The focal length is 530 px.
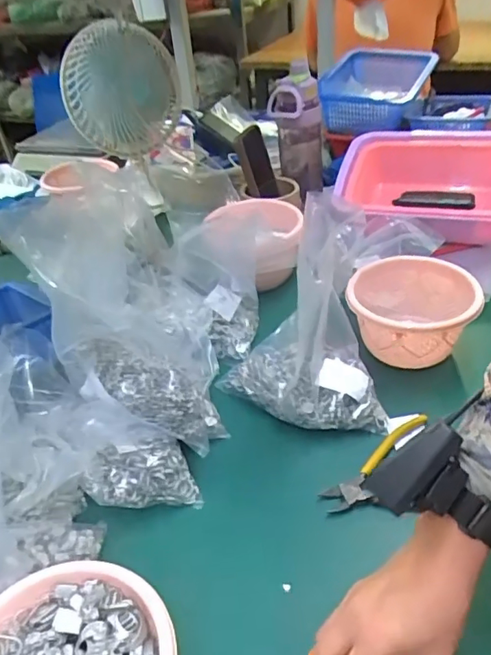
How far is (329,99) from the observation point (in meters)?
1.107

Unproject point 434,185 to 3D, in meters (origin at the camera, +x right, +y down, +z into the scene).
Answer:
(0.339, -0.255, 0.952)

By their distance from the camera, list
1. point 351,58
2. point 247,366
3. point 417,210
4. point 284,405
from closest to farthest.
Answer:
point 284,405
point 247,366
point 417,210
point 351,58

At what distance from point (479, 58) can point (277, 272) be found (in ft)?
6.203

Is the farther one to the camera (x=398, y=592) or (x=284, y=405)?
(x=284, y=405)

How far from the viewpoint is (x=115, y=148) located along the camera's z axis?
1.037m

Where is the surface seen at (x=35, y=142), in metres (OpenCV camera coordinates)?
(-0.492, -0.433, 1.228)

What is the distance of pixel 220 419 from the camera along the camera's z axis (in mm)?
599

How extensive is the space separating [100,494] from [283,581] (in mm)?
181

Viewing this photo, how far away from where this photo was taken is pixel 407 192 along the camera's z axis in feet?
3.127

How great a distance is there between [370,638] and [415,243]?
52.8cm

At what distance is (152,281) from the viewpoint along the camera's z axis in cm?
71.7

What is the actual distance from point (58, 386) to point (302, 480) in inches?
10.71

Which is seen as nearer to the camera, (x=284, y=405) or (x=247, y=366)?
(x=284, y=405)

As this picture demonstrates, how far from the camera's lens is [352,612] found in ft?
1.201

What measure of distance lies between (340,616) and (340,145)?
3.220 feet

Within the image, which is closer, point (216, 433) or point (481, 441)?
point (481, 441)

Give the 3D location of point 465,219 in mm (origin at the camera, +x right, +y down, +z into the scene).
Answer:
(335, -165, 808)

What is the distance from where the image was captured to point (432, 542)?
0.369 meters

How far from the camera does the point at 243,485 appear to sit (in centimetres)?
54.4

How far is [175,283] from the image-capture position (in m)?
0.706

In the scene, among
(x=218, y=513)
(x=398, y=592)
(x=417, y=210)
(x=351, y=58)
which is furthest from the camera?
(x=351, y=58)

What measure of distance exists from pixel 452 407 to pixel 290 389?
293 mm
